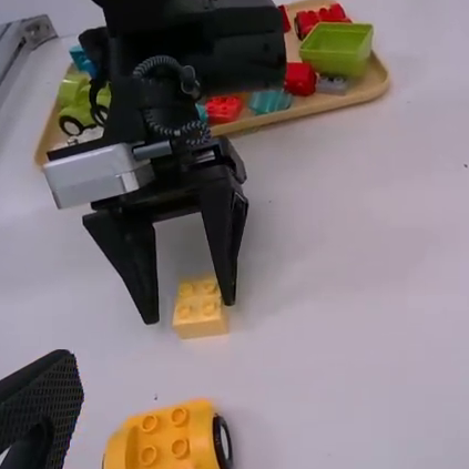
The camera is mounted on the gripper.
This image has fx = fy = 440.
(1) How far ahead of the fingertips is the wooden tray seen at (374,88), measured along the gripper's pointing direction?
Solution: 0.379 m
(2) Where's the wooden tray seen at (374,88) relative to the claw, left or right?
Solution: right
